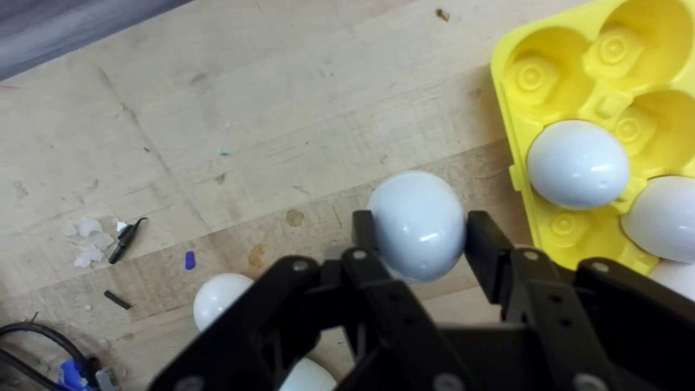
How far off is the spot at (606,180) from the white egg at (417,222)? [cm]

9 centimeters

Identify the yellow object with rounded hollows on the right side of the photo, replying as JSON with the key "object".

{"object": "egg carton"}

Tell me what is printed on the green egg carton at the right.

The egg carton is yellow, not green, and no print is visible on it.

From this vantage point, how far off is the spot at (606,180)? [cm]

18 centimeters

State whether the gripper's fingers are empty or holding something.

Holding something

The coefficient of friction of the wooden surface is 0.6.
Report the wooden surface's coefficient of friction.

0.6

